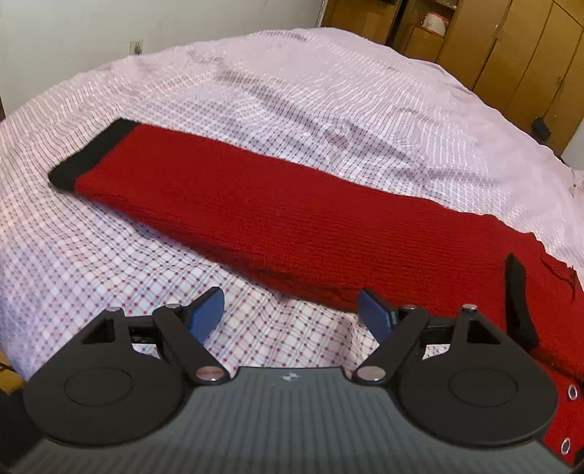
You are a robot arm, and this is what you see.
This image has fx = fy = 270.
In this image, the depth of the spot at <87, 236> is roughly 163mm.
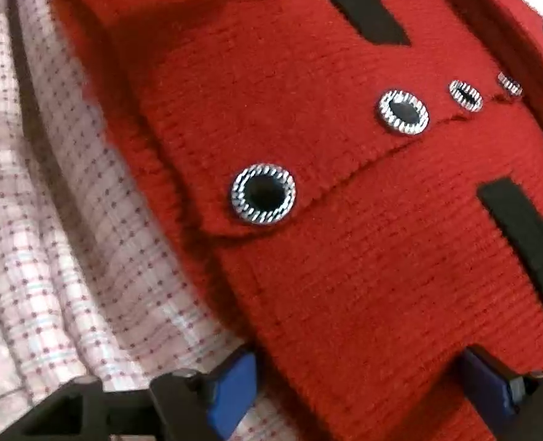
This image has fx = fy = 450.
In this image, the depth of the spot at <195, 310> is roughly 149mm.
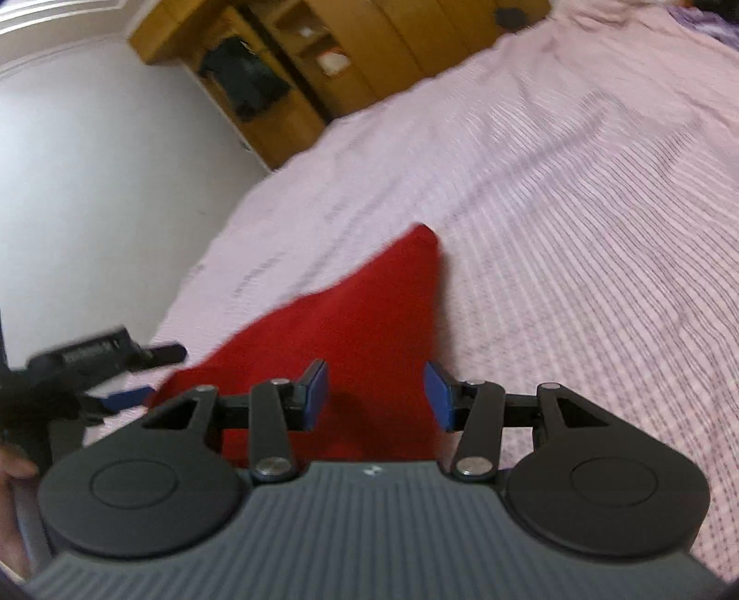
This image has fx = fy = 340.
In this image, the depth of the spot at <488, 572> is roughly 33mm.
